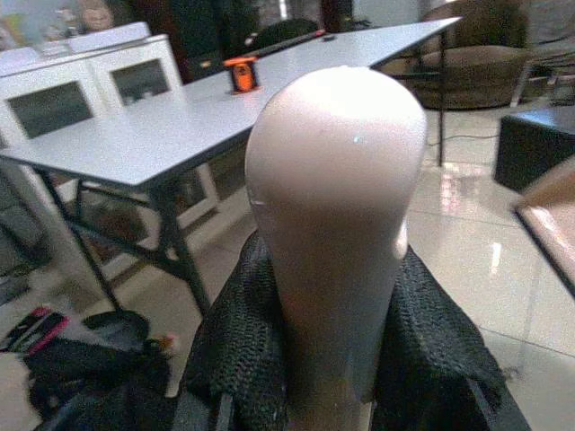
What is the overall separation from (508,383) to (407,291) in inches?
38.49

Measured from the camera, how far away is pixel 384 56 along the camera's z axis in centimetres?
105.2

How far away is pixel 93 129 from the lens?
0.927 meters

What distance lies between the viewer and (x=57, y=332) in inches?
34.07

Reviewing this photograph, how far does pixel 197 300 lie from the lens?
2.328 ft

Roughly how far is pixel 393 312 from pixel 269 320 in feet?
0.071

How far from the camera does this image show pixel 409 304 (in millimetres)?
63

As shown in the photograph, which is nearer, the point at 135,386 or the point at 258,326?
the point at 258,326

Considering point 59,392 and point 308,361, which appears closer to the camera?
point 308,361

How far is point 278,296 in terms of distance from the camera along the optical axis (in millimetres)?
63

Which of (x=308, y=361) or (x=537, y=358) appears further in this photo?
(x=537, y=358)

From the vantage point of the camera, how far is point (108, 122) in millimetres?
976

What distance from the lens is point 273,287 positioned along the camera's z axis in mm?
64

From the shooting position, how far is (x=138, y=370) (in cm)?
90.9

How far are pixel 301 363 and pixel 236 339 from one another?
0.016 m

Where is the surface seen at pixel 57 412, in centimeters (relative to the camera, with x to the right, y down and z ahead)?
(-48.6, 40.8, 77.0)

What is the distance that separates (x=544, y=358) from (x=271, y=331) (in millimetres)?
1058

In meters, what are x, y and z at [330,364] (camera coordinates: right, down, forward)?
(0.007, 0.026, 0.064)

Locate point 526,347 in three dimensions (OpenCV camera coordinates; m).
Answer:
(0.583, 0.319, 0.901)

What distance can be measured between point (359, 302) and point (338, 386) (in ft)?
0.071

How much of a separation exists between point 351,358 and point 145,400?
89.9 cm
